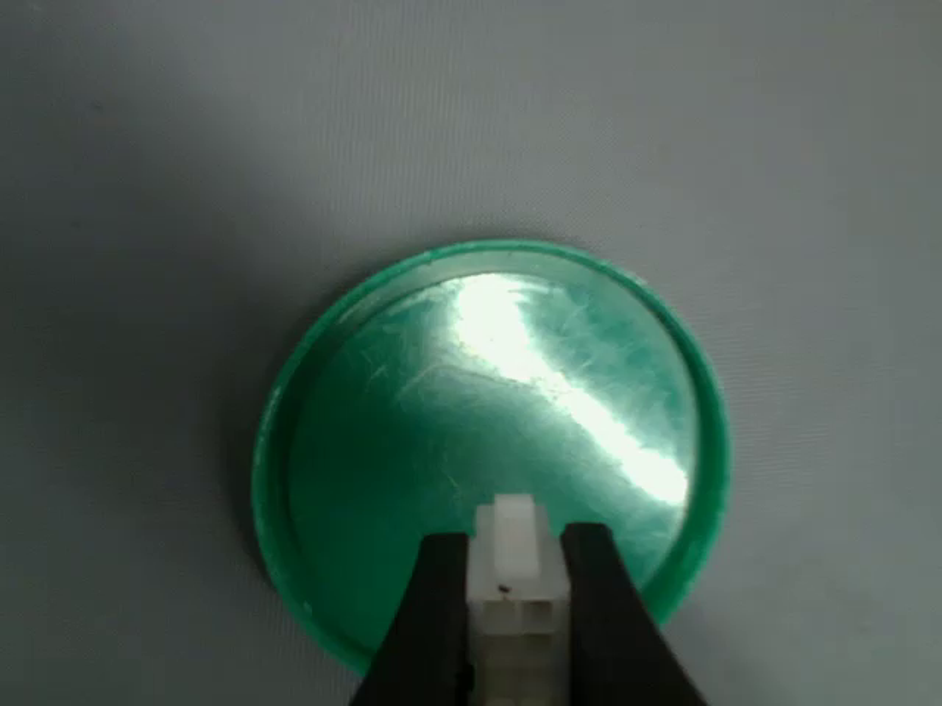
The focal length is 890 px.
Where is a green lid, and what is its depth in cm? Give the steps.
Location: (440, 427)
Edges: (252, 484), (723, 405)
Size in the image = √((723 - 252)² + (484 - 405)²) = 478 px
Physical size ≈ 8.5 cm
Distance from the camera = focal length · physical size / size in the image = 890 · 8.5 / 478 = 15.8 cm
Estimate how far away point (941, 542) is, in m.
0.18
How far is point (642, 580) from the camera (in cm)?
17.0
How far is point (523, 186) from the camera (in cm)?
15.7
